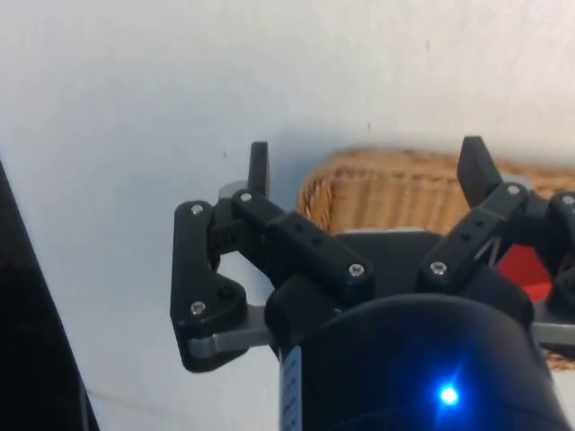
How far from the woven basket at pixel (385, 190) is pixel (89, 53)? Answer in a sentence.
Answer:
The distance of pixel (89, 53) from the woven basket at pixel (385, 190) is about 240 mm.
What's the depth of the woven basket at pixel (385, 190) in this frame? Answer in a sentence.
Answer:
The woven basket at pixel (385, 190) is at a depth of 432 mm.
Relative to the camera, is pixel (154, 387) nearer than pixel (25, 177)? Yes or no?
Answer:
no
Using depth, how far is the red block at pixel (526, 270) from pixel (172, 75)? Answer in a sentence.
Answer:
Pixel (172, 75) lies at a distance from the red block at pixel (526, 270) of about 311 mm.
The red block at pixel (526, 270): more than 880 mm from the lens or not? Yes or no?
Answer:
no
